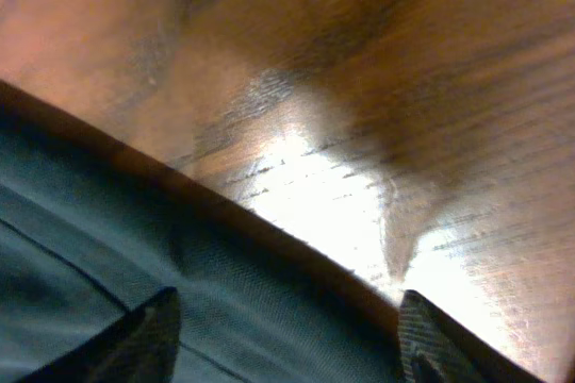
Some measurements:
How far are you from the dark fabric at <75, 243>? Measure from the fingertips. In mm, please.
75
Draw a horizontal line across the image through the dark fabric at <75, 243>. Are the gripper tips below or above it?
below
